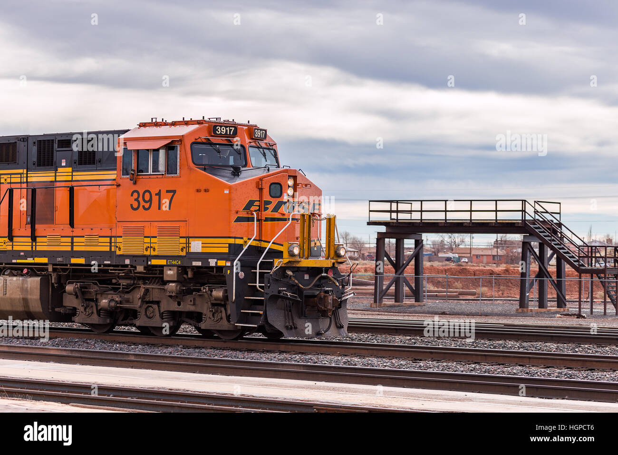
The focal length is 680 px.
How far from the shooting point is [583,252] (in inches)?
1177

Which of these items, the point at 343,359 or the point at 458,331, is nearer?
the point at 343,359

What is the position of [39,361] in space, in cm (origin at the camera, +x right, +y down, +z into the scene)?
(-555, 274, 1409)

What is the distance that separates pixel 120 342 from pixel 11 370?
4.16 metres

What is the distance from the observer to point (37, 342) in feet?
54.5

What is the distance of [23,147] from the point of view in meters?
17.9

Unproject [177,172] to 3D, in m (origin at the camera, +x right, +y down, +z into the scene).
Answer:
(-2.94, -1.24, 15.31)

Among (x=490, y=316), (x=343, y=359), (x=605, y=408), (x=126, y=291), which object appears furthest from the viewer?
(x=490, y=316)

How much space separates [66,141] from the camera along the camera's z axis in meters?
17.2

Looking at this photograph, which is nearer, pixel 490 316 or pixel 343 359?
pixel 343 359

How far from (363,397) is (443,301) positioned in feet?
96.0

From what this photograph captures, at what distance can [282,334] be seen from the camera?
17.0 metres

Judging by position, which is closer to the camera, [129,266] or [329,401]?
[329,401]

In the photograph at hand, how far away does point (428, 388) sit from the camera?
35.9 feet

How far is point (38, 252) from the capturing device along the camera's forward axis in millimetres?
17438

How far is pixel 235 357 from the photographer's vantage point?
14062 millimetres

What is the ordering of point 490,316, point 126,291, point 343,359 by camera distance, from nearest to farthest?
point 343,359
point 126,291
point 490,316

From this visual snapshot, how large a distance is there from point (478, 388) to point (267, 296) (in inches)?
209

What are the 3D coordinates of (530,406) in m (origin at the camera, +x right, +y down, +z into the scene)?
(3.03, 2.45, 9.36)

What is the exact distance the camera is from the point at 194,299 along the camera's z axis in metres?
15.6

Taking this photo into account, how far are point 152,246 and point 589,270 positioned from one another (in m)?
19.5

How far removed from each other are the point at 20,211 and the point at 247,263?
22.5ft
